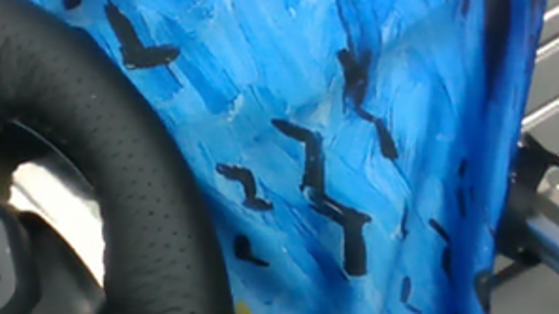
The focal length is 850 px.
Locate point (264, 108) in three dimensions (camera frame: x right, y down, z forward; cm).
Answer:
(-0.8, -2.6, 45.0)

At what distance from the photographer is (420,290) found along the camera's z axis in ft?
1.861

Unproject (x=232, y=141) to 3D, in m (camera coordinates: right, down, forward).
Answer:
(-0.025, -0.008, 0.453)

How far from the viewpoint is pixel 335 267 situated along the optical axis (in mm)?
515

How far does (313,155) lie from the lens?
47.7 cm

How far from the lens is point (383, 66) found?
46.9cm

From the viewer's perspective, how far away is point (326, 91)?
460 mm

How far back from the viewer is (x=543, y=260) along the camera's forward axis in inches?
21.31

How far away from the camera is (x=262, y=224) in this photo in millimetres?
481

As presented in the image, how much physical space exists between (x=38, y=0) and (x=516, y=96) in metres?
0.279

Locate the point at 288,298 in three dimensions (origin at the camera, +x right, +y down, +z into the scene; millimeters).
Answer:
(5, 84, 506)

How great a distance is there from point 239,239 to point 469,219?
14.7 cm

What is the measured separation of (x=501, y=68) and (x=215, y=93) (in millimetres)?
171

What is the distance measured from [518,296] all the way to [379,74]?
0.407 metres

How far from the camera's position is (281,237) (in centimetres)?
49.0

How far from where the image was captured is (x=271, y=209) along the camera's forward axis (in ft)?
1.572

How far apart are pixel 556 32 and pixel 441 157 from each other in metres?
0.121

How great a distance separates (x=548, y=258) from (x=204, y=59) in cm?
24.9
